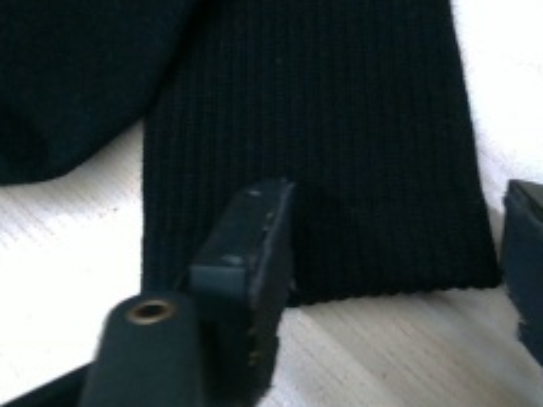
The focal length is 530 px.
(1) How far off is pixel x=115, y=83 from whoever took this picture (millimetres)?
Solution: Maybe 132 millimetres.
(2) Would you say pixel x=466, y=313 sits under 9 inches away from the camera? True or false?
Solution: true
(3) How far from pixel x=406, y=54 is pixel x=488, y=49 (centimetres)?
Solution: I'd say 1.9 centimetres.
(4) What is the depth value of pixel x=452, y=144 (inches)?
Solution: About 4.4 inches.
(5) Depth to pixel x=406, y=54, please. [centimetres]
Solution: Approximately 11.8 centimetres.
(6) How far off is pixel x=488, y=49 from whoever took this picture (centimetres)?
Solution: 11.5 centimetres.
